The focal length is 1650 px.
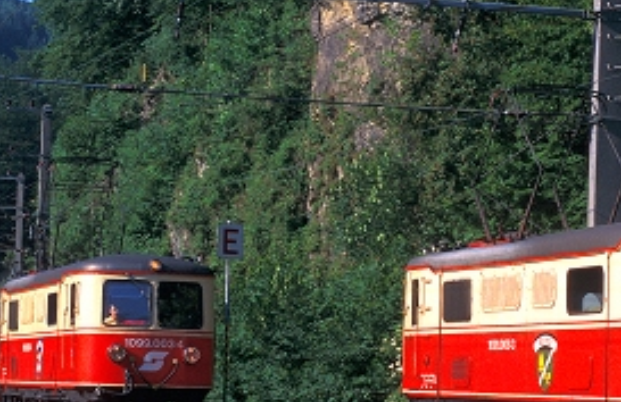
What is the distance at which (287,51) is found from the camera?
58114mm

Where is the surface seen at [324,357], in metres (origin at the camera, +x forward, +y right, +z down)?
(38.73, 0.32, 3.70)

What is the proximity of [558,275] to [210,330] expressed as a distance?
27.3 feet

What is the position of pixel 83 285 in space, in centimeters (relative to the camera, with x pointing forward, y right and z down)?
(2811, -386, 143)

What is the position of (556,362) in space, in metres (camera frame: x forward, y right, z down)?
(21.63, 3.25, 2.13)

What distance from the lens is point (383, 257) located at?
124 ft

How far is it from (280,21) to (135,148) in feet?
37.3

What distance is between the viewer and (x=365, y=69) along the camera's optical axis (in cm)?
5081

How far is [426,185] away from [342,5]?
17452mm

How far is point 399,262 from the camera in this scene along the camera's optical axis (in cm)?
3721

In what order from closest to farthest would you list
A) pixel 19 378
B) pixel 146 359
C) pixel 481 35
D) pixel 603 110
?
pixel 603 110 → pixel 146 359 → pixel 19 378 → pixel 481 35

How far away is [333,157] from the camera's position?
50700 millimetres

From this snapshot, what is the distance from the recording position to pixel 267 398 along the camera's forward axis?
40951mm

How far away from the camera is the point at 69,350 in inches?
1132

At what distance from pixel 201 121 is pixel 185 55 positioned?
21.6 feet

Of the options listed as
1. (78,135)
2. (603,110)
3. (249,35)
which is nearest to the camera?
(603,110)

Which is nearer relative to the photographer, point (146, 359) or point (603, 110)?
point (603, 110)

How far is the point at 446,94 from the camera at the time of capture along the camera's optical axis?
4074 centimetres

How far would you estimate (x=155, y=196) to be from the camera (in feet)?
215

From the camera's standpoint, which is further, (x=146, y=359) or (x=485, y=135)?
(x=485, y=135)

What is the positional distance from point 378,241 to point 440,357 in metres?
12.5
